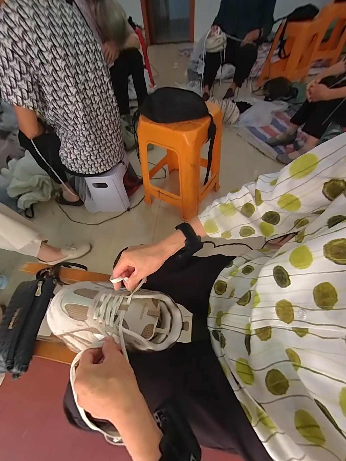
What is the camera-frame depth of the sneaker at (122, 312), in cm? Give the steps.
Edge pixels: (46, 318), (182, 316)
Real span across the line of sight ≈ 29.0 cm
Apparent span = sqrt((182 - 46)^2 + (318 - 316)^2) = 136 px
Focal length ≈ 170 px
Distance = focal length * real span / apparent span = 170 * 29.0 / 136 = 36.2 cm
